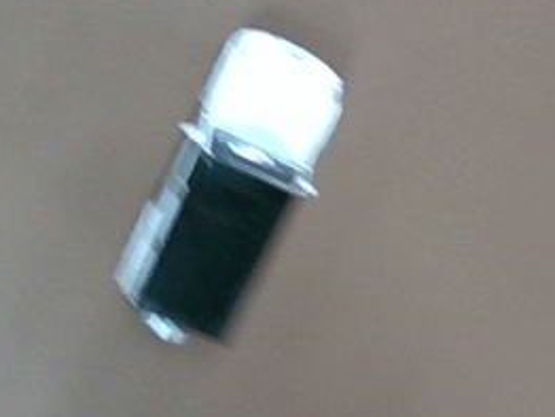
Q: Checking: how far is the point at 109,284 from my camera right now? Measure in meters. Round it. Format: JSON
A: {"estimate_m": 0.38}
Q: Estimate the camera's range to the point at 119,233. Measure in meters. Round it. Format: JSON
A: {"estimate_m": 0.38}
Q: From this vantage point, how far off is the point at 73,333? Measure in meters. Round it. Format: JSON
A: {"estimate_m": 0.38}
Q: At what distance from the camera does the point at 49,382 appear? Measure in meters. Round it. Format: JSON
A: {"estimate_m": 0.39}
